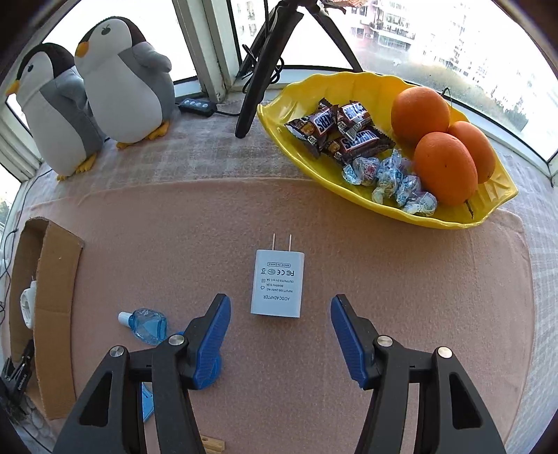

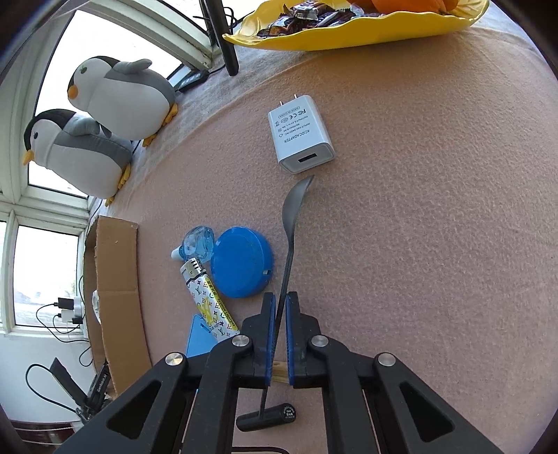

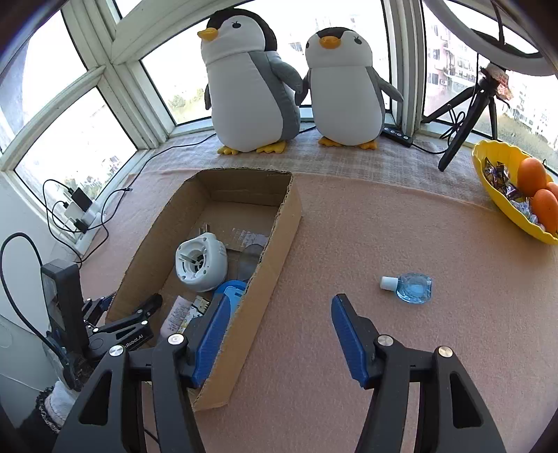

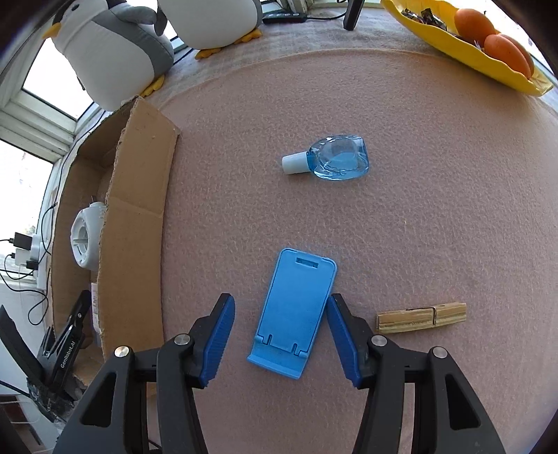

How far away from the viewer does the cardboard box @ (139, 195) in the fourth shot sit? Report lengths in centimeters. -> Close to 13.4 centimetres.
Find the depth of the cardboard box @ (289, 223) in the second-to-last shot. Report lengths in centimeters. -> Its depth is about 22.8 centimetres.
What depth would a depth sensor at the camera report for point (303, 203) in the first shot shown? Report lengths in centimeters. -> Its depth is about 19.0 centimetres.
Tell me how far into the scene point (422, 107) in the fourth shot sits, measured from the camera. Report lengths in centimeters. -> 12.2 centimetres, roughly.
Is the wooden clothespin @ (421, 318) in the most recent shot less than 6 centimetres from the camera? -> no
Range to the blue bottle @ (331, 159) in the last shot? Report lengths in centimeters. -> The depth is 12.2 centimetres.
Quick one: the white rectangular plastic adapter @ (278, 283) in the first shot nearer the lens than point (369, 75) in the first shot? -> yes
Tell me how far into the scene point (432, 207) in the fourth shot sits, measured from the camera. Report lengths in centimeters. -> It's roughly 11.2 centimetres from the lens.
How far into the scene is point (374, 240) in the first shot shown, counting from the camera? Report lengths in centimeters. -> 17.4 centimetres or so.
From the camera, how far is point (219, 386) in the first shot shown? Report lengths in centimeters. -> Depth: 14.1 centimetres.
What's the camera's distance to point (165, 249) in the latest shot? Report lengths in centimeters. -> It's about 16.3 centimetres away.
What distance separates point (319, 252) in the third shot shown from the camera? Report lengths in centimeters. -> It's about 24.2 centimetres away.
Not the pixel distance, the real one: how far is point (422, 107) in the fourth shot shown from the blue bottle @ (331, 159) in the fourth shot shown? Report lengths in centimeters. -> 10.5 centimetres
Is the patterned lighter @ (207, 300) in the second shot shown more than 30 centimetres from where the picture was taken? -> no
